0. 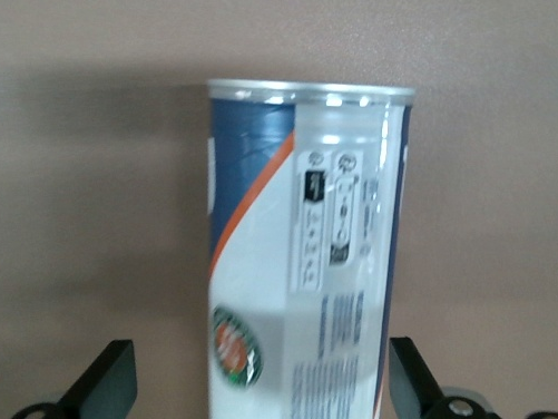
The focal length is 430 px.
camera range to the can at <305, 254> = 14 cm.
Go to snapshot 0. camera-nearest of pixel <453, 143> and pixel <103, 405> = Pixel <103, 405>.
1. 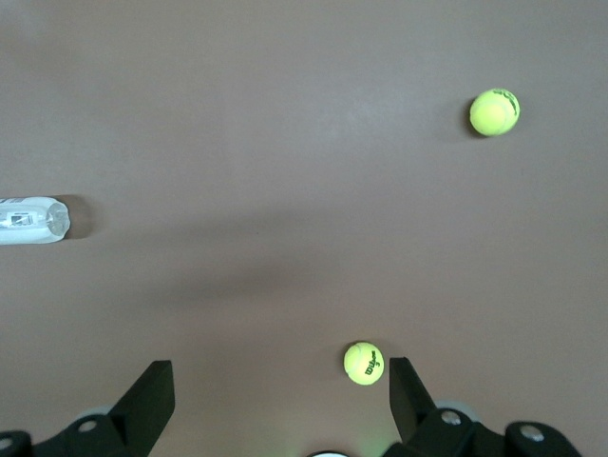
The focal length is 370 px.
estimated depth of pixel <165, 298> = 66 cm.
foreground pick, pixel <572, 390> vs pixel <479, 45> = Pixel <479, 45>.
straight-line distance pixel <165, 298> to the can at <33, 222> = 24 cm.
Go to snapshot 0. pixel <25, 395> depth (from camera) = 24 cm.
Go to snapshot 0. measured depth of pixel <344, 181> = 14 cm.
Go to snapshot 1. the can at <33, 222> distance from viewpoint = 57 cm.
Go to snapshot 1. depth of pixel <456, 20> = 56 cm.
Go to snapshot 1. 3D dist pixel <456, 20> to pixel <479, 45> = 5 cm.
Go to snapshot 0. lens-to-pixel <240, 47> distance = 19 cm.
